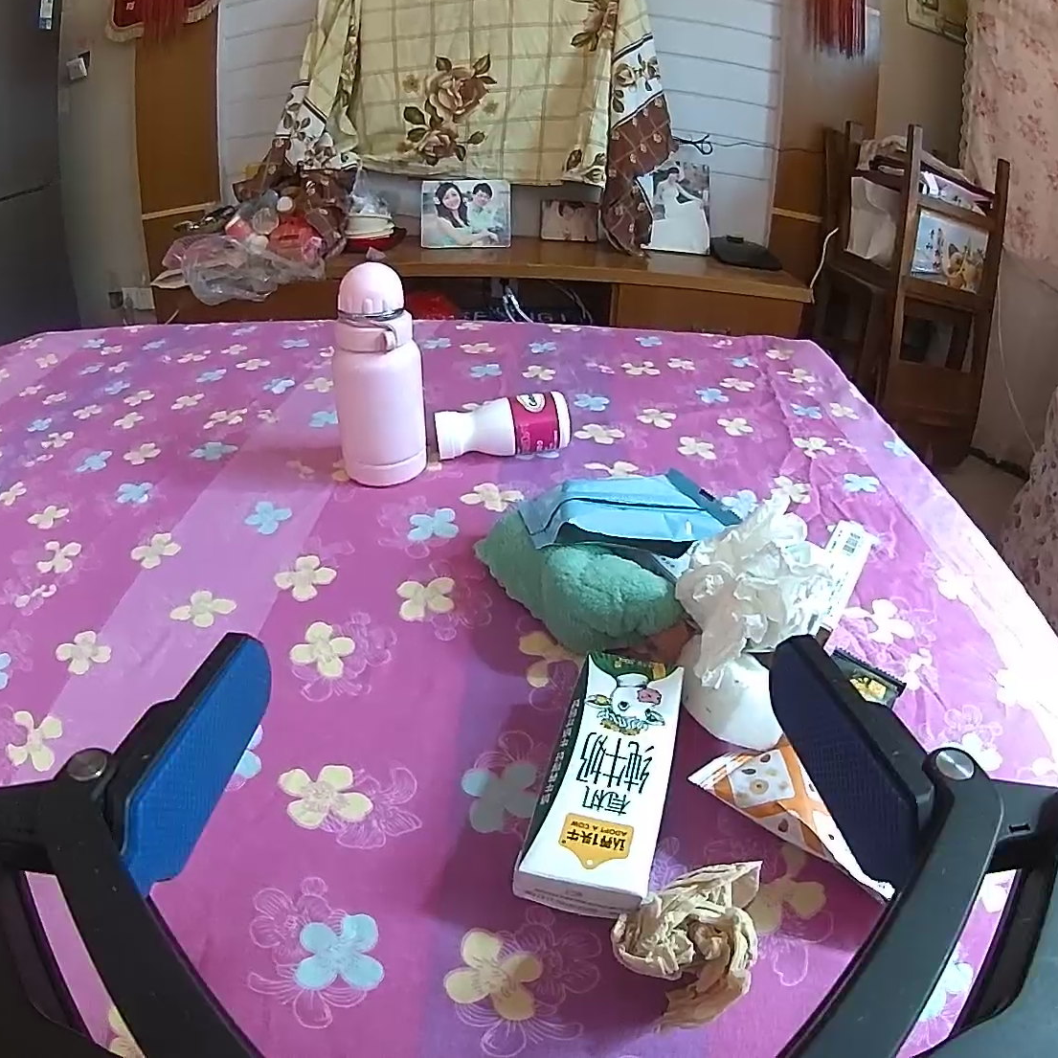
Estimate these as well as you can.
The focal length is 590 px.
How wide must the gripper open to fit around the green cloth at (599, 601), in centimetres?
5.4
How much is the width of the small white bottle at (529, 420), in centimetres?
4.7
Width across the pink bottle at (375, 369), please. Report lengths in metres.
0.065
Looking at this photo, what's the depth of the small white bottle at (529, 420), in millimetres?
472
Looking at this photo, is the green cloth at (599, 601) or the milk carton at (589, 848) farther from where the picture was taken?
green cloth
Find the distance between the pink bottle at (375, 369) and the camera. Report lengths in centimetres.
40.4
